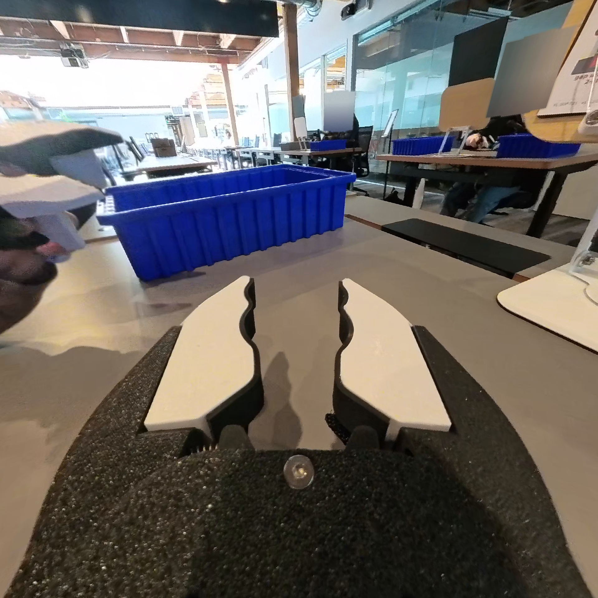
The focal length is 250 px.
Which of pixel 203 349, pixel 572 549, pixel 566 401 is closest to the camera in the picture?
pixel 203 349

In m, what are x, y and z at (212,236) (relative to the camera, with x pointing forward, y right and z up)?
(0.388, -0.134, 0.097)

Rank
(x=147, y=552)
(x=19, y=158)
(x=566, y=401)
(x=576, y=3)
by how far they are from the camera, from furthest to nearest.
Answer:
(x=576, y=3) > (x=19, y=158) > (x=566, y=401) > (x=147, y=552)

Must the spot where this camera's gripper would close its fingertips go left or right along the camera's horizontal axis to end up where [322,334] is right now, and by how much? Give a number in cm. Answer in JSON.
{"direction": "right", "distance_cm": 2.4}

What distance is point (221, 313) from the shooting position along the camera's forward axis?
9.8 cm

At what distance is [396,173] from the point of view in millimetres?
2005

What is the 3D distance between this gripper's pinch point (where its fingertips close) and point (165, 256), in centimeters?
29.8

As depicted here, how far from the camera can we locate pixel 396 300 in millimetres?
293

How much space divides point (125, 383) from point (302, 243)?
0.42m

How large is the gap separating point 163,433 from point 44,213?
201 millimetres

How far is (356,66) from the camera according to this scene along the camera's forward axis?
4801 millimetres

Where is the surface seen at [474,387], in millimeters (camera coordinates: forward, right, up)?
(69, 49, -24)

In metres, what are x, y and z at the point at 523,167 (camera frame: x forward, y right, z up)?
(1.237, 1.106, 0.649)

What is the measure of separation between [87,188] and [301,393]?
211 mm

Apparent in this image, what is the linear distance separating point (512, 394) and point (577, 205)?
12.993 feet

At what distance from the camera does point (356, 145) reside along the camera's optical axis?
3.33m

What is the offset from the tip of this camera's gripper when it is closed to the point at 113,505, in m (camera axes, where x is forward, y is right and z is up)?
(-0.096, -0.034, -0.049)

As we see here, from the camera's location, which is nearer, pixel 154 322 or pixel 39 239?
pixel 39 239

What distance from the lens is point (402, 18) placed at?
3.83 m

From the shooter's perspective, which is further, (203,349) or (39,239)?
(39,239)

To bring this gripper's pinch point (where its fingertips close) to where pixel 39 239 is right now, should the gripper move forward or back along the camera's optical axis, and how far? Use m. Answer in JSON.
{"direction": "forward", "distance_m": 0.052}

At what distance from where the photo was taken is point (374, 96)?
464.2 cm

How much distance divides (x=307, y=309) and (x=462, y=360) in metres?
0.15

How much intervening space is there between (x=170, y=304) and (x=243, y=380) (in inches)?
11.23

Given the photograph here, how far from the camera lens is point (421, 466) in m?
0.05

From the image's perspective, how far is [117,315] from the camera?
300 millimetres

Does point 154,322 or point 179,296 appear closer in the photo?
point 154,322
